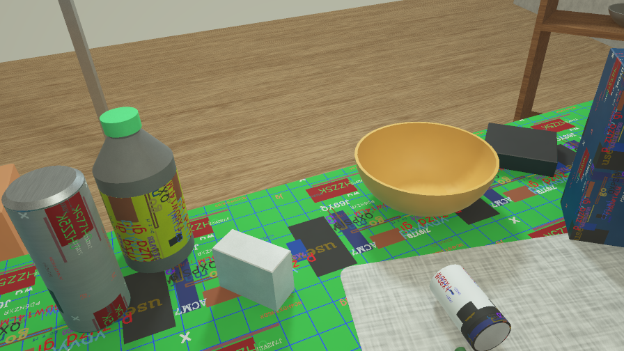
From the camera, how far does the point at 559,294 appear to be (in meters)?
0.38

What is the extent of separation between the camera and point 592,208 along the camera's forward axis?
16.29 inches

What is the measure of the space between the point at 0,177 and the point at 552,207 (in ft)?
5.11

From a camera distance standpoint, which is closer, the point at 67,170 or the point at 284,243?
the point at 67,170

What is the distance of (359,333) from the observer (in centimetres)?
36.0

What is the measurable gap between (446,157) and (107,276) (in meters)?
0.38

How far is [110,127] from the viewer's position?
362 millimetres

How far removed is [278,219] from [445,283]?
0.19 metres

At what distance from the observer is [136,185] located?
0.37m

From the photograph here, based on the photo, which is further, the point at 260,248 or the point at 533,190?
the point at 533,190

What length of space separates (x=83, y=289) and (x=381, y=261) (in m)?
0.25

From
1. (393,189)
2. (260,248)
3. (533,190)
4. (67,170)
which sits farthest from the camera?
(533,190)

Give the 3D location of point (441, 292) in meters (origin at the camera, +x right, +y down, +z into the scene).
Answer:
(0.103, 0.093, 0.363)

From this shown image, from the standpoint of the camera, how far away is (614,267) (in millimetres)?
407

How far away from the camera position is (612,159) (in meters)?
0.38

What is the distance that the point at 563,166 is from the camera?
54.5 cm

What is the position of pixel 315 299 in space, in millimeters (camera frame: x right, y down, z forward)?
(3, 107, 392)

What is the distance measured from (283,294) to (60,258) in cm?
17.2

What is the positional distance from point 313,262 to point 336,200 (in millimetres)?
100

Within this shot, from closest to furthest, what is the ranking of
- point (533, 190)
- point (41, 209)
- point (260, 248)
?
1. point (41, 209)
2. point (260, 248)
3. point (533, 190)

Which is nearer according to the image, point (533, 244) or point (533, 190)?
point (533, 244)

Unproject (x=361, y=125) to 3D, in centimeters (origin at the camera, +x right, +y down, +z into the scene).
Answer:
(29.2, -29.6, 266.5)

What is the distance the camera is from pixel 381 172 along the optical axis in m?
0.53
